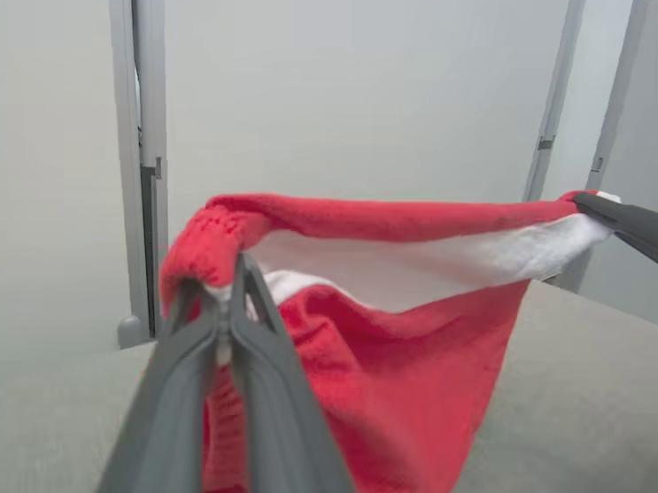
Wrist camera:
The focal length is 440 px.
> depth from camera for pixel column 571, row 62
(in mm)
about 1160 mm
> Camera-to-pixel column 513, row 191 range, in mm?
about 1214 mm
> Compute the depth difference, pixel column 537, row 66 minus pixel column 165, row 43. (in mm)
about 509 mm
> pixel column 153, row 176 or pixel column 331, row 127 nearer to camera
pixel column 153, row 176
> Tell me how far into the scene pixel column 527, row 26 sits, measured from the camera. (in mm)
about 1032 mm
